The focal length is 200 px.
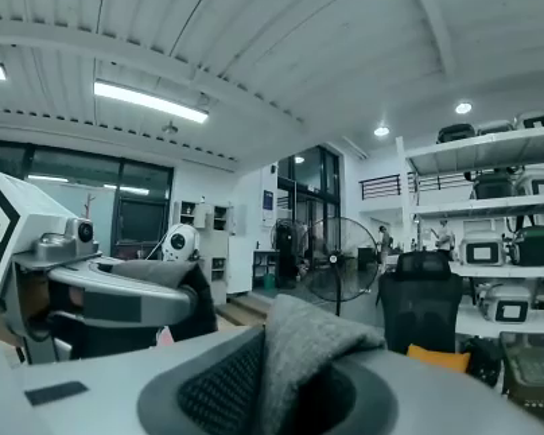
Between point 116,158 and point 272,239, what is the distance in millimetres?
3716

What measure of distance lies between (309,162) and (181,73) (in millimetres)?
5167

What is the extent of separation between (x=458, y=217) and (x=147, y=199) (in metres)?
4.505

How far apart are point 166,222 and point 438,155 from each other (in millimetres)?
4118

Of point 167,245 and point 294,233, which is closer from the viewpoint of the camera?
point 167,245

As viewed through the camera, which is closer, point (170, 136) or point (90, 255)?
point (90, 255)

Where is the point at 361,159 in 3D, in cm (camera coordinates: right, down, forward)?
(349.4, -228.6, 747.5)

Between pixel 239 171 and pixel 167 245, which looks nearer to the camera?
pixel 167 245

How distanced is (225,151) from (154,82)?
6.528ft

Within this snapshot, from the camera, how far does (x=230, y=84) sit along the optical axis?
2053mm

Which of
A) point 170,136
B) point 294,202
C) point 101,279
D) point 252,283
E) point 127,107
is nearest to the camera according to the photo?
point 101,279

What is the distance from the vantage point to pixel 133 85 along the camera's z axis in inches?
74.16

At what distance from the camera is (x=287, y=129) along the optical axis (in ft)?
9.062

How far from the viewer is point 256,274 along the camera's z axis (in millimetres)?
4274

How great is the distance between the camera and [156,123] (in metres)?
2.741

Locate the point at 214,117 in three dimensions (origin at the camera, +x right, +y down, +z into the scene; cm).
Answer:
(-81.4, -143.0, 270.8)

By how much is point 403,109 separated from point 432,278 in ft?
6.268

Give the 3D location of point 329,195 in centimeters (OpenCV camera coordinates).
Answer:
(184.3, -70.2, 642.0)

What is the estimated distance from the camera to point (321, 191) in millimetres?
6201

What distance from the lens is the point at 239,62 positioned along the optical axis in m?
1.754

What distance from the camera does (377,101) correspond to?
206.6 cm

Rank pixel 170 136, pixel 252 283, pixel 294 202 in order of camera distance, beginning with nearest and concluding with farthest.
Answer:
pixel 170 136 → pixel 252 283 → pixel 294 202

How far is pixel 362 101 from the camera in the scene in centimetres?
220.0
